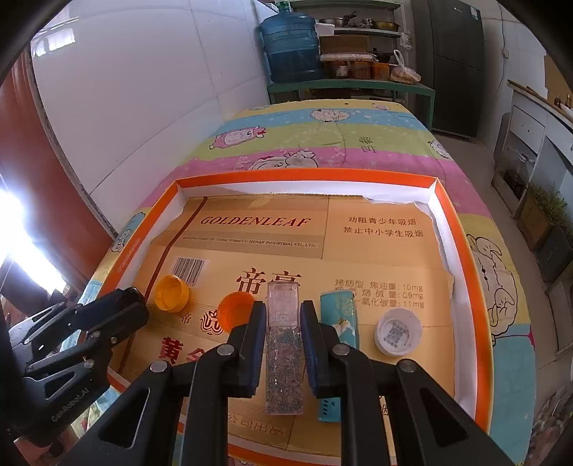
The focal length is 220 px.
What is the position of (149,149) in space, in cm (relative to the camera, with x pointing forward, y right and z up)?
(30.7, -24.0, 18.0)

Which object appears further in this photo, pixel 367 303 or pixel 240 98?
pixel 240 98

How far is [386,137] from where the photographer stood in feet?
1.01

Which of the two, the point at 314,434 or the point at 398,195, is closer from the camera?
the point at 314,434

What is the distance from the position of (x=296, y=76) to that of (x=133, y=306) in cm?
110.4

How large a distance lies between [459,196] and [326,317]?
0.22m

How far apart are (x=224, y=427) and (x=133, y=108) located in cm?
42.4

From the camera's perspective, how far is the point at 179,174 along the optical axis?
1.095 feet

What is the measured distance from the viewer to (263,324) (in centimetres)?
10.2

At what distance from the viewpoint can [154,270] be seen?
18.6 cm

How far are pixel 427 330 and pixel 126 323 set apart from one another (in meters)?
0.21

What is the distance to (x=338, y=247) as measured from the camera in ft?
0.57

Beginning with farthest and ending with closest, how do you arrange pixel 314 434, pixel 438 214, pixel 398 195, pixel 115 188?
1. pixel 115 188
2. pixel 398 195
3. pixel 438 214
4. pixel 314 434

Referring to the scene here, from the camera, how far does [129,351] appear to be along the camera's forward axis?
0.464 ft

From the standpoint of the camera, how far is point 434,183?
0.17 meters

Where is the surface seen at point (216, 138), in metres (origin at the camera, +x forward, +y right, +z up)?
(0.419, -0.147, 0.243)

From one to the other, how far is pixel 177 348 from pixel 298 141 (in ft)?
1.09

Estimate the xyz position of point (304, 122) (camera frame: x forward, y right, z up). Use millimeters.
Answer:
(393, 42, 261)

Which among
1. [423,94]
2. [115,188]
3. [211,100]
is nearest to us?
[115,188]

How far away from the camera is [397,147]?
281 millimetres

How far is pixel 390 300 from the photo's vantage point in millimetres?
136

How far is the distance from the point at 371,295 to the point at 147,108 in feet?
1.44

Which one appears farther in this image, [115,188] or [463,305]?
[115,188]
